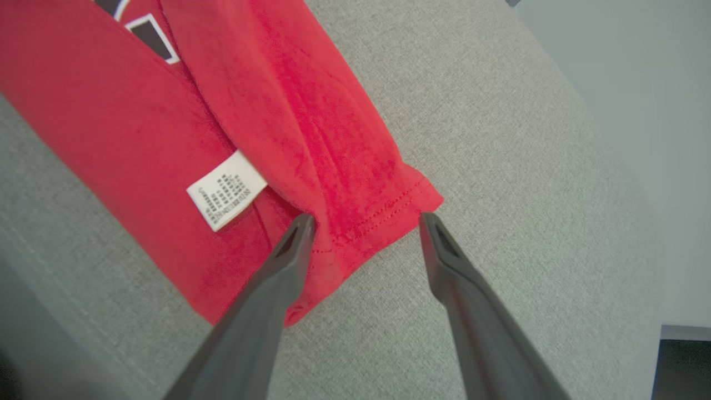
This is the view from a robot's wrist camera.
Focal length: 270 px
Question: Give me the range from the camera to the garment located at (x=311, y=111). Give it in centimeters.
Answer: 14.6 cm.

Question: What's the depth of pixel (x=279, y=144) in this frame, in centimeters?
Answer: 12.7 cm.

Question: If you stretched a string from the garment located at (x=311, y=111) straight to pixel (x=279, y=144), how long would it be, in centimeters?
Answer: 3.1 cm.

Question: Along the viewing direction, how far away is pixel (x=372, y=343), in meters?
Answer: 0.147 m.

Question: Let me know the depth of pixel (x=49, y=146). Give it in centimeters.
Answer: 12.3 cm.

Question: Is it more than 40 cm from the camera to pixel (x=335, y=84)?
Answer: No.

